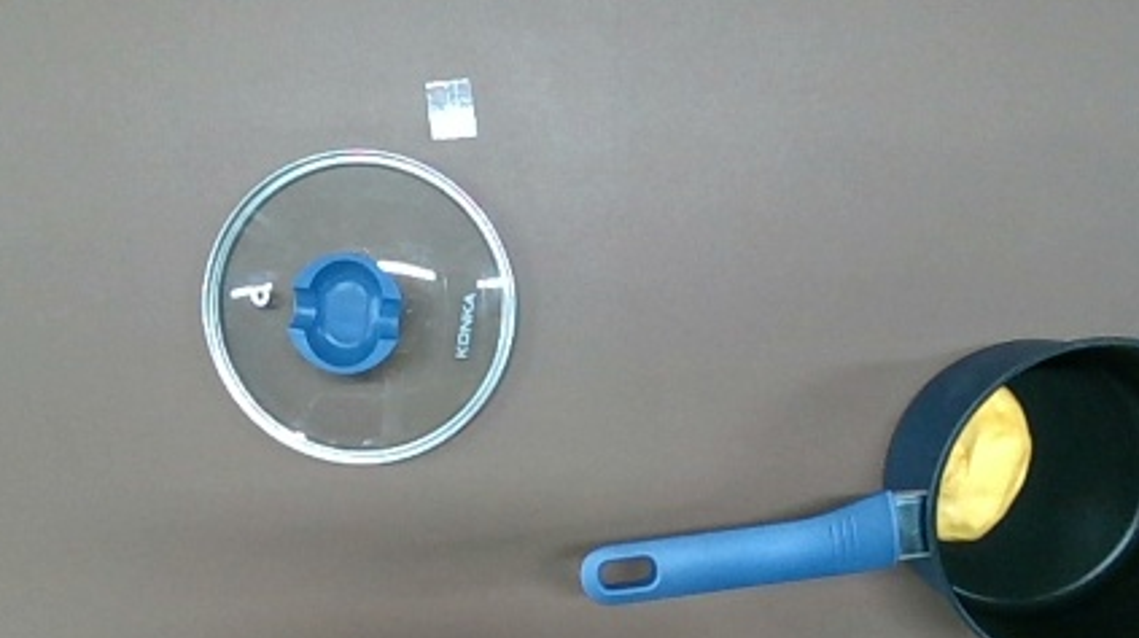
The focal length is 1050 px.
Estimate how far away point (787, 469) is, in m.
0.590
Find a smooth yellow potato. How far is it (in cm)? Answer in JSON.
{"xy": [986, 472], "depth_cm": 55.8}
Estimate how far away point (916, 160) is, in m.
0.568
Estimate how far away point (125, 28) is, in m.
0.558
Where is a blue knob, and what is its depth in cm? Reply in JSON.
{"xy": [346, 329], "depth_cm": 53.1}
